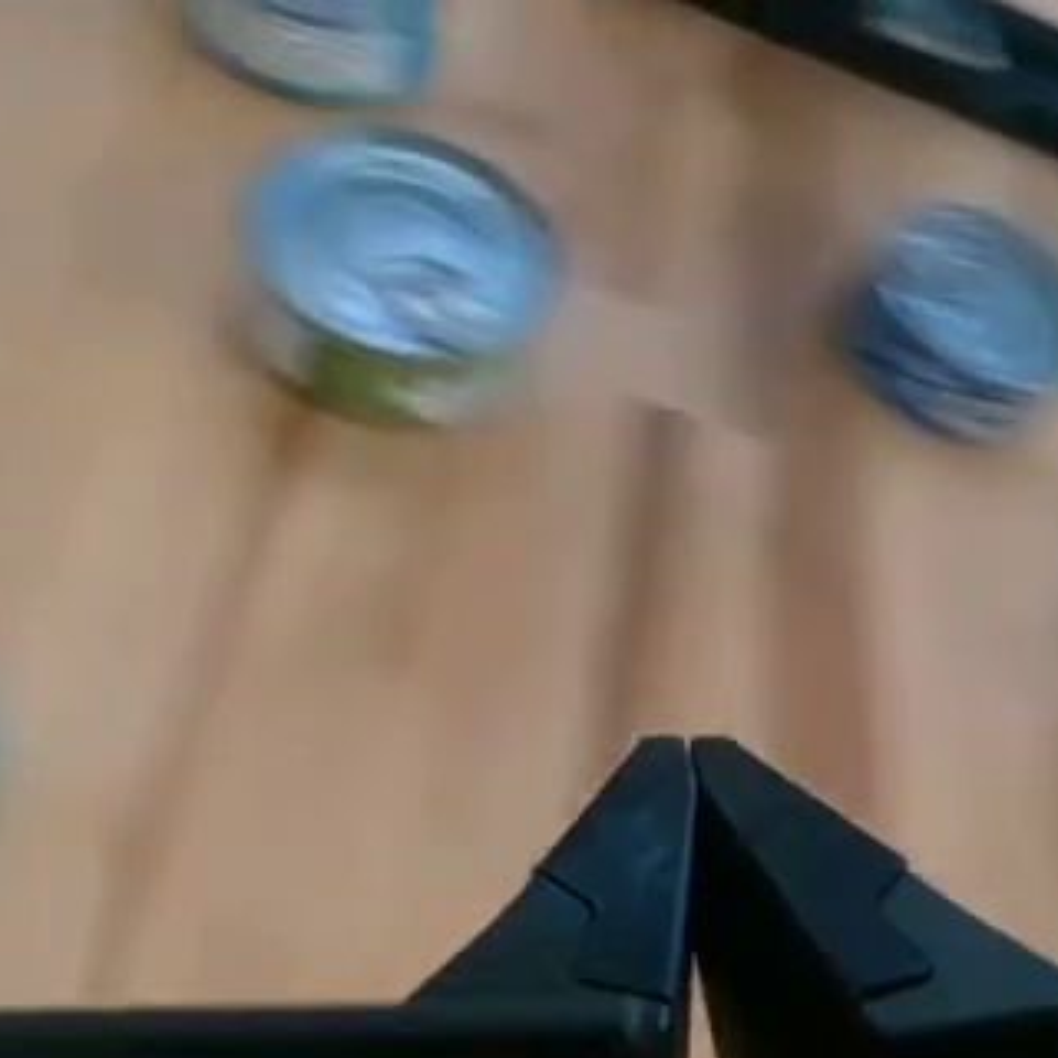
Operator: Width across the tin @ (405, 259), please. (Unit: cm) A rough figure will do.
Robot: 8
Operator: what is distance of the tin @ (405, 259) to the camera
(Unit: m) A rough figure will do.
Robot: 0.28
